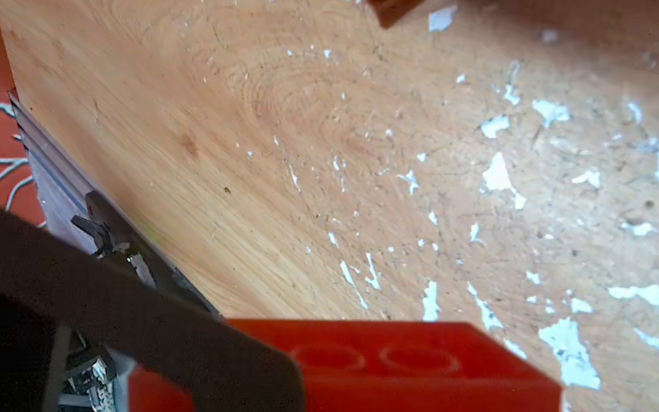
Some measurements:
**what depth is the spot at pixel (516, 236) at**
It's 17 cm away.

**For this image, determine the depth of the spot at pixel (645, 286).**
15 cm or so.

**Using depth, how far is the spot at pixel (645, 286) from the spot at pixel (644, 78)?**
It's about 5 cm.

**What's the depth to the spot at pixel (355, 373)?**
Somewhere near 8 cm.

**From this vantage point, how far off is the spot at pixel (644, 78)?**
I'd say 13 cm.

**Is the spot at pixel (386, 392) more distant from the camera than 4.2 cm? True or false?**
True

